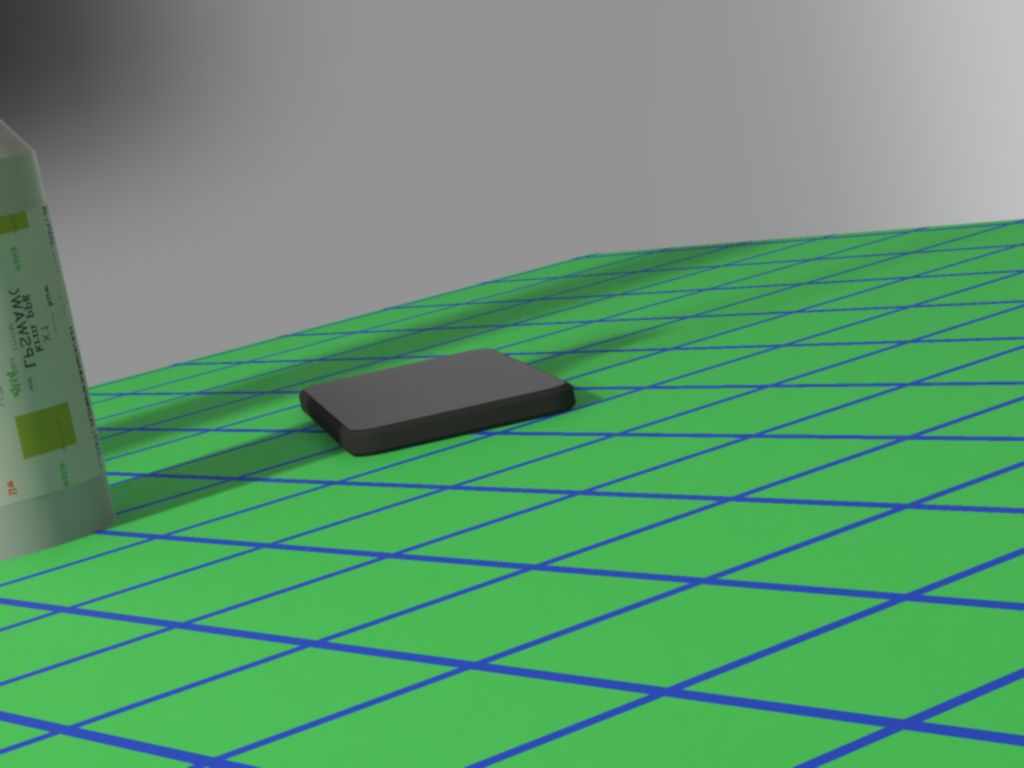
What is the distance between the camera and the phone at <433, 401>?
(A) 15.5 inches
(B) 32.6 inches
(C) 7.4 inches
(B) 32.6 inches
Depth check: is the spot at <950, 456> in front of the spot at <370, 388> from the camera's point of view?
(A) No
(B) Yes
(B) Yes
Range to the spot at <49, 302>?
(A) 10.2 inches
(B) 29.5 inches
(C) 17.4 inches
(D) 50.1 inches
(B) 29.5 inches
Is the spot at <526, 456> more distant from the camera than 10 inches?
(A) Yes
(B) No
(A) Yes
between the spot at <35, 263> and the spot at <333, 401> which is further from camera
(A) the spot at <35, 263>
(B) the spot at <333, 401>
(B) the spot at <333, 401>
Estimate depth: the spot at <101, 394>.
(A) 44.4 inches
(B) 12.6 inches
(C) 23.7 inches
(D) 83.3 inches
(A) 44.4 inches
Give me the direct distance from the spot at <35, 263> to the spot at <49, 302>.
0.5 inches.
